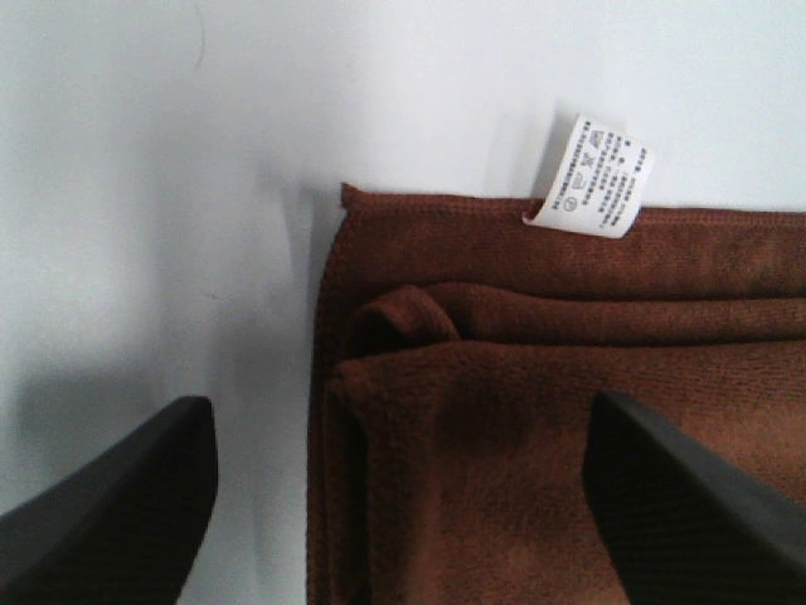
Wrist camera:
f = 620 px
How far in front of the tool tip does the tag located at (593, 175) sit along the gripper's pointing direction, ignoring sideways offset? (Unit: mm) ~54mm
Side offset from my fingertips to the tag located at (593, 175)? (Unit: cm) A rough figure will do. 5cm right
